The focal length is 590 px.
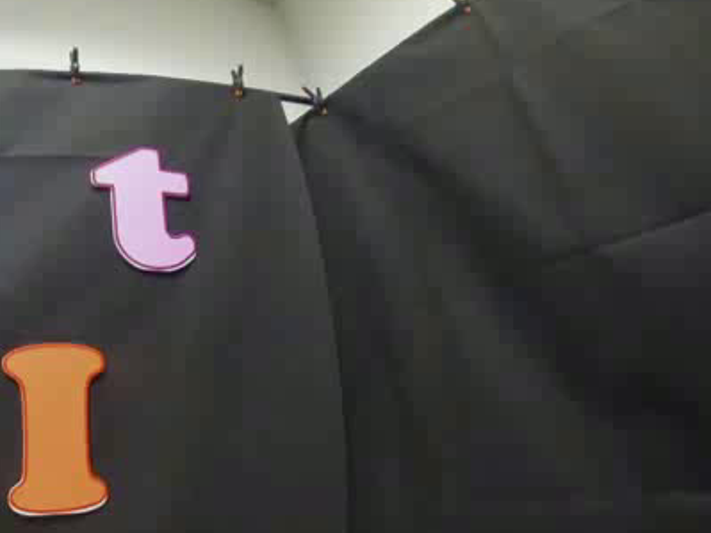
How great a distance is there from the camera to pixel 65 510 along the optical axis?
736mm

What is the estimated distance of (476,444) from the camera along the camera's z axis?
88.2cm

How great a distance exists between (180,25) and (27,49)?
702 millimetres

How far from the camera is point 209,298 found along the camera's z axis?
1052 millimetres

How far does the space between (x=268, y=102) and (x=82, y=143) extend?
0.489 metres

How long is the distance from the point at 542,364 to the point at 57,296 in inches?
31.75

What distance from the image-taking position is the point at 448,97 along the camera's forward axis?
1069 mm

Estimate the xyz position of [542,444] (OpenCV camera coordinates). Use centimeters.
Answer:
(30.5, 26.3, 80.3)

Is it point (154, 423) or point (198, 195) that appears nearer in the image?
point (154, 423)

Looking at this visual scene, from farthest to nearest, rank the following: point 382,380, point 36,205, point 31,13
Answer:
1. point 31,13
2. point 382,380
3. point 36,205

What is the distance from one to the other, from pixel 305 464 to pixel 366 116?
81.9 centimetres

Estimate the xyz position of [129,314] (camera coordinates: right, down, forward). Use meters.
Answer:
(-0.396, 0.094, 0.946)

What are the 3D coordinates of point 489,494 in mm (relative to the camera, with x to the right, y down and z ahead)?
(242, 370, 837)

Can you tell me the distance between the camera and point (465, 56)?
3.435ft

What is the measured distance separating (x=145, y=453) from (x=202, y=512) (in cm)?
15.8

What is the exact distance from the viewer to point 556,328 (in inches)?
33.05

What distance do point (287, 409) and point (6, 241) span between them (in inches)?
24.17

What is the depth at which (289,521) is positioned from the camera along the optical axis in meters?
0.951

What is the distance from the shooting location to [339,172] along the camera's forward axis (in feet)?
4.174

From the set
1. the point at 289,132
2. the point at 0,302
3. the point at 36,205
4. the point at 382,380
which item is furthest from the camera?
the point at 289,132

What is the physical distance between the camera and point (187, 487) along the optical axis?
87.9cm

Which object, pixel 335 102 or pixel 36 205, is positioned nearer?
pixel 36 205
